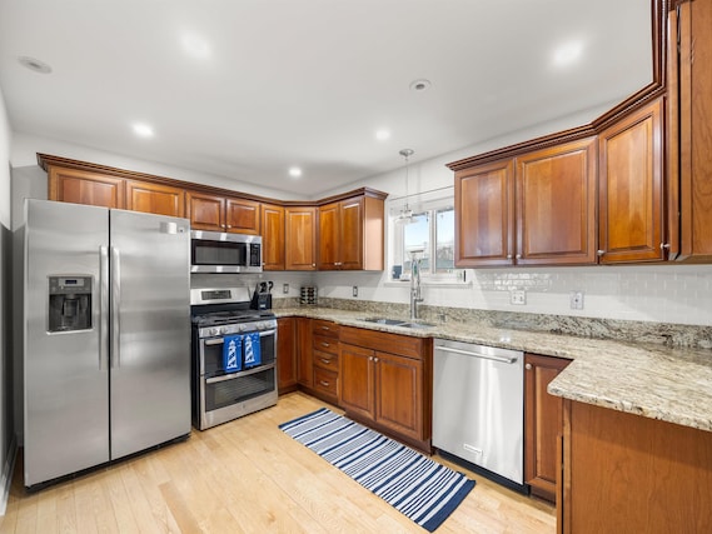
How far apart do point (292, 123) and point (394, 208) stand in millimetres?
1553

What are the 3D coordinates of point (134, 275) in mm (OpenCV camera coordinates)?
(-1628, 63, 2391)

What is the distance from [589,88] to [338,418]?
10.5 ft

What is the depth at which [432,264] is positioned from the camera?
3.35 metres

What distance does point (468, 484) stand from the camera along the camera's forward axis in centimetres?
209

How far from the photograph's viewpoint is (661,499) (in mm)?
1062

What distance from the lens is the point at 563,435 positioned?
127 cm

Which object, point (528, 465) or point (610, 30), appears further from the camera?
point (528, 465)

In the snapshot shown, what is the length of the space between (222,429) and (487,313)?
252 cm

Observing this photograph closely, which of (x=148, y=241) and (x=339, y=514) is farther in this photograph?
(x=148, y=241)

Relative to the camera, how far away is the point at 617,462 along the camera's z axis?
3.74 ft

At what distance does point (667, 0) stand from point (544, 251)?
1403mm

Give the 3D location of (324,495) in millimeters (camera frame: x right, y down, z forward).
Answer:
(-192, 1397, 1987)

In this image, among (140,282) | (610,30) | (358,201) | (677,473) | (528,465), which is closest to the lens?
(677,473)

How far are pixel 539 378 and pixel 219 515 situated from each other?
198 cm

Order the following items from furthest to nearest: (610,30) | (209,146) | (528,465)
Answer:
1. (209,146)
2. (528,465)
3. (610,30)

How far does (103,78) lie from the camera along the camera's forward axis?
6.42 ft

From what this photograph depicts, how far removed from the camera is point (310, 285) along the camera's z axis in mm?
4610

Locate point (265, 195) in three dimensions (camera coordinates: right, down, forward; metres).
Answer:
(-1.21, -0.96, 4.36)

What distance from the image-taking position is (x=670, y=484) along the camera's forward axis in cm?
105

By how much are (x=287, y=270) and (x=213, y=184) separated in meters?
1.34

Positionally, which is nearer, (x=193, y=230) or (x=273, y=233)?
(x=193, y=230)

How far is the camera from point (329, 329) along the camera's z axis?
3.39m
